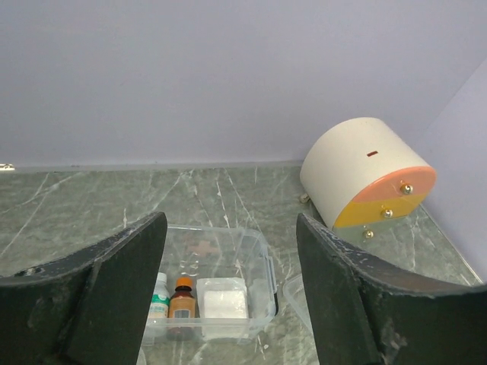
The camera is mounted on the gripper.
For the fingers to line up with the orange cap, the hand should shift 0.109 m to the left.
